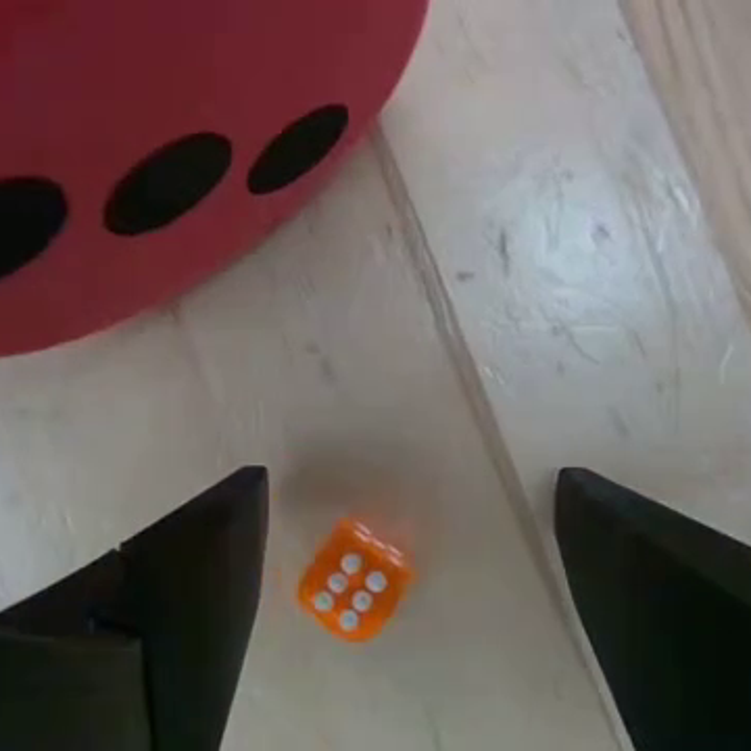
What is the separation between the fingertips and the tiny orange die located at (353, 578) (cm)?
1.7
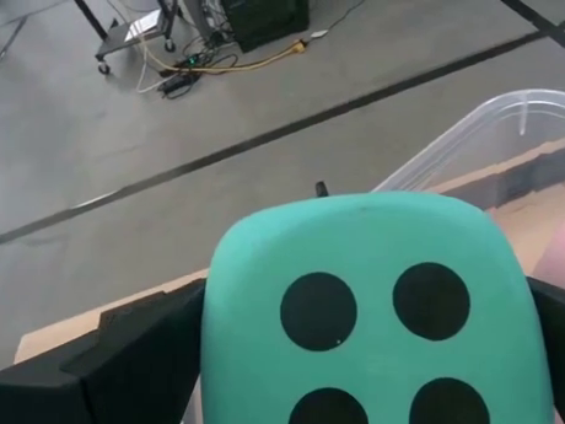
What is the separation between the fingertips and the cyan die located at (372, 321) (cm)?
2.4
